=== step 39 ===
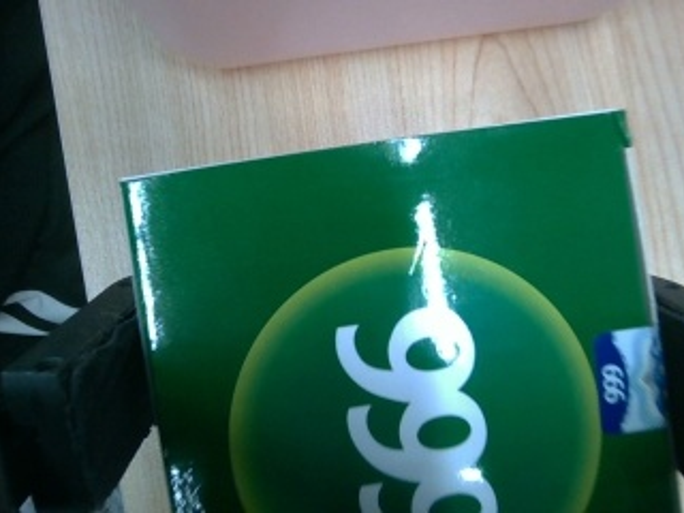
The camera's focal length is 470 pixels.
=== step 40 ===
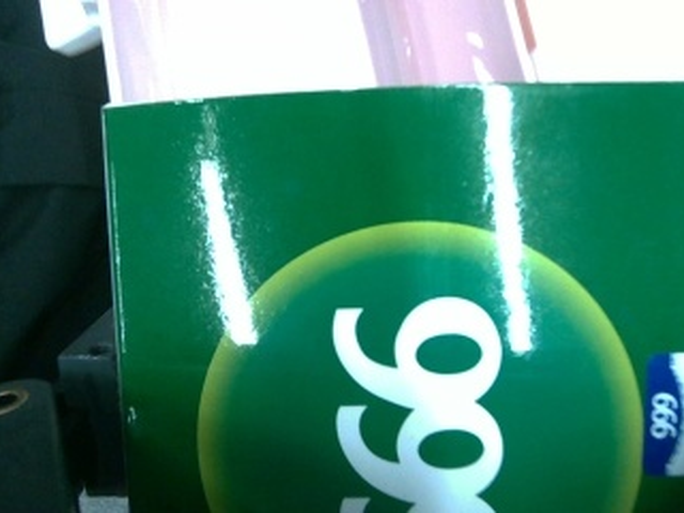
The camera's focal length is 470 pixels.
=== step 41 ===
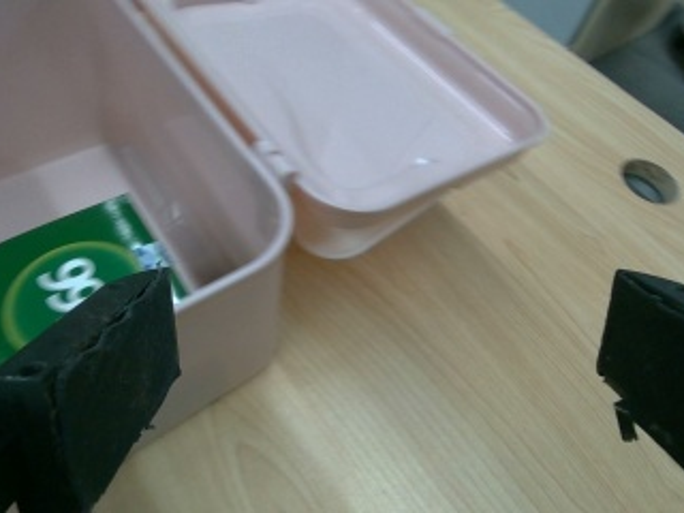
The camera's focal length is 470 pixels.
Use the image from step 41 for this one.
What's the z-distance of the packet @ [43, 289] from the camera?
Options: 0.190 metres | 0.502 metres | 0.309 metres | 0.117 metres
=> 0.190 metres
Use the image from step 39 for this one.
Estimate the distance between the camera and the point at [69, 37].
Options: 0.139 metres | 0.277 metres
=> 0.139 metres
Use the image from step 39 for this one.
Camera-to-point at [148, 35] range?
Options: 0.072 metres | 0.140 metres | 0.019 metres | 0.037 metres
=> 0.140 metres
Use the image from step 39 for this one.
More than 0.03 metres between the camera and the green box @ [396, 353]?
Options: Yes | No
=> Yes
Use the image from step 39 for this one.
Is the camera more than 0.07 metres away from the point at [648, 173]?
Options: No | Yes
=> Yes
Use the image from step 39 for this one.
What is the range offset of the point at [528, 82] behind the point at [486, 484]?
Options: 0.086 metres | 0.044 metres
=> 0.086 metres
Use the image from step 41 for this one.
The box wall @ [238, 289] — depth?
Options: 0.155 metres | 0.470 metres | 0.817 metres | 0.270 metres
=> 0.155 metres
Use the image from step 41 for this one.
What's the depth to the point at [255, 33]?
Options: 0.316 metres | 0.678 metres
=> 0.316 metres
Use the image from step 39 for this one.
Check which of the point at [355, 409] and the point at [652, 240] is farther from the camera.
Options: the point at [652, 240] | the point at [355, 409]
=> the point at [652, 240]
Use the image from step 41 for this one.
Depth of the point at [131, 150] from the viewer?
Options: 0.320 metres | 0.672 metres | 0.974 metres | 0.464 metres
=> 0.320 metres
